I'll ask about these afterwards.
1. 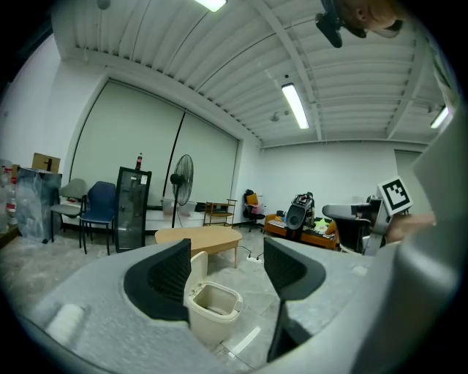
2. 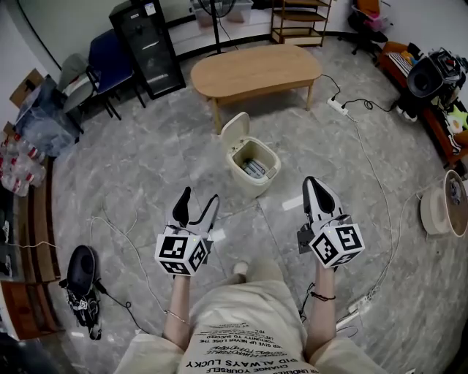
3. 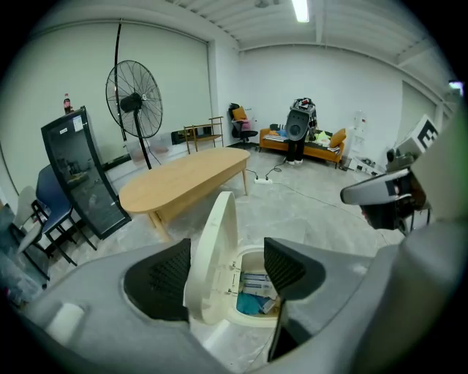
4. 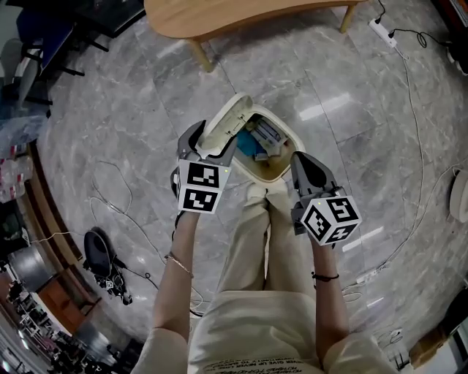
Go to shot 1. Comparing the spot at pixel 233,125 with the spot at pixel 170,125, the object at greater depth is the spot at pixel 233,125.
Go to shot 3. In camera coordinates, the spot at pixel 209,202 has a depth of 107 centimeters.
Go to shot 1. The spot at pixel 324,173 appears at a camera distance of 239 centimeters.
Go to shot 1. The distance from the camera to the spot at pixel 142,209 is 110 centimeters.
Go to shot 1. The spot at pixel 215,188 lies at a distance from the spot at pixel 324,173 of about 290 centimeters.
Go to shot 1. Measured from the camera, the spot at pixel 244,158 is 315 centimeters away.
